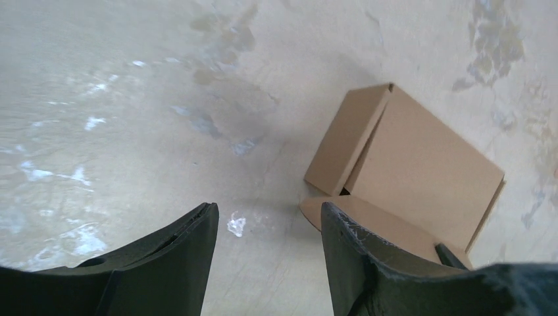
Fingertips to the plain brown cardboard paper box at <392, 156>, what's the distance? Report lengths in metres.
0.116 m
